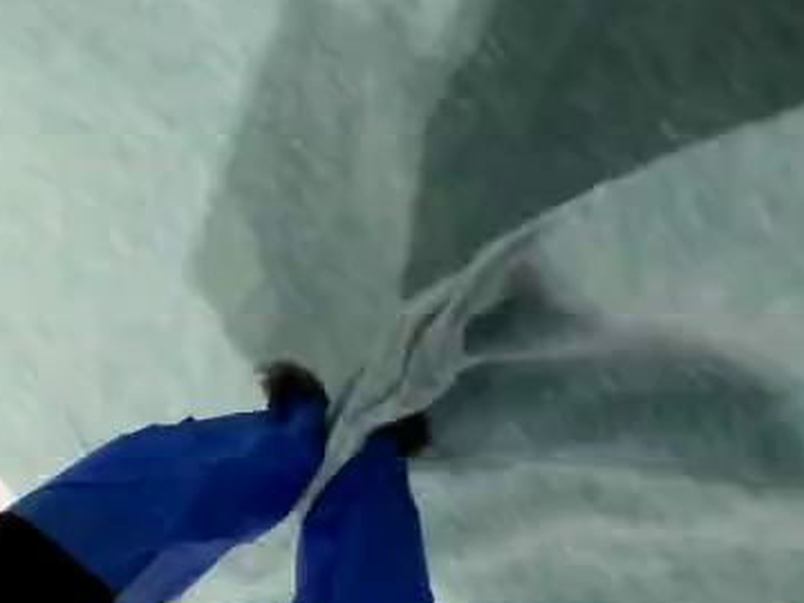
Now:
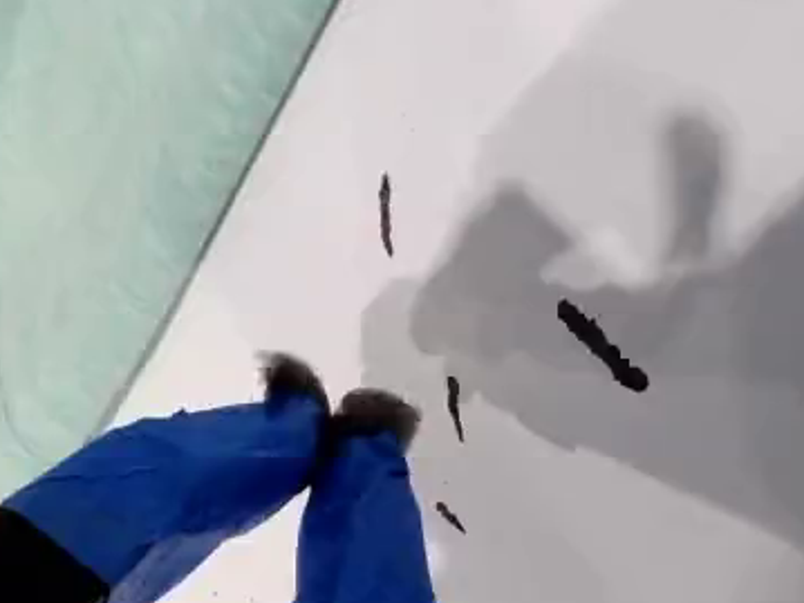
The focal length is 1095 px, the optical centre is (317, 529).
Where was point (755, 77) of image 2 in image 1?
out of view
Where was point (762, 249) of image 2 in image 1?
out of view
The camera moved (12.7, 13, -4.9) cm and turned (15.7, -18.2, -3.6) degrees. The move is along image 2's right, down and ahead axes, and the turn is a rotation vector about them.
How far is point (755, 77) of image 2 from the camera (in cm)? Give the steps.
Match in image 1: out of view, so can't triangulate
Depth by eye: about 11.9 cm
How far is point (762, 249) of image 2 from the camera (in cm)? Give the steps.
Match in image 1: out of view, so can't triangulate
Depth by eye: about 12.4 cm
